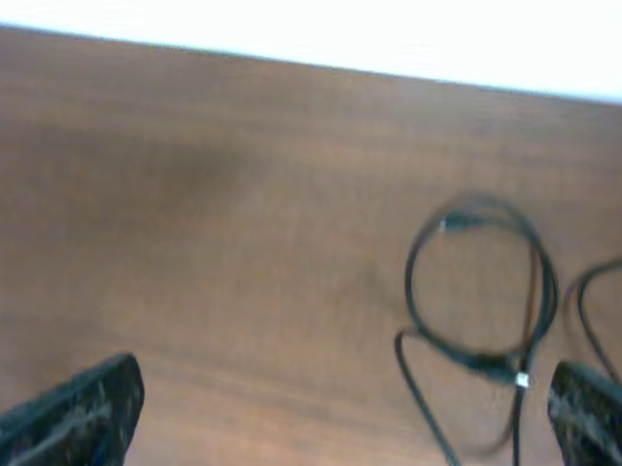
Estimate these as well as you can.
| range to point x=332, y=444 | 36.6 cm |
| depth reading for point x=143, y=322 | 42.8 cm |
| nearer the camera, point x=500, y=92 or point x=166, y=396 | Point x=166, y=396 |
| point x=310, y=53 depth estimate | 52.7 cm |
| 3D dist point x=310, y=53 to point x=166, y=396 | 41.8 cm |
